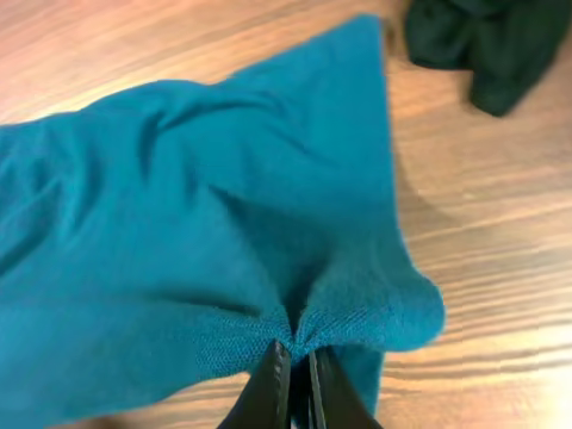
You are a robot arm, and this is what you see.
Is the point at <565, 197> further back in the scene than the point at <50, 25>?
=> Nope
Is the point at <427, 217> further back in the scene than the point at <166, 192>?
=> Nope
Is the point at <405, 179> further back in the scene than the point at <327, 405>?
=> Yep
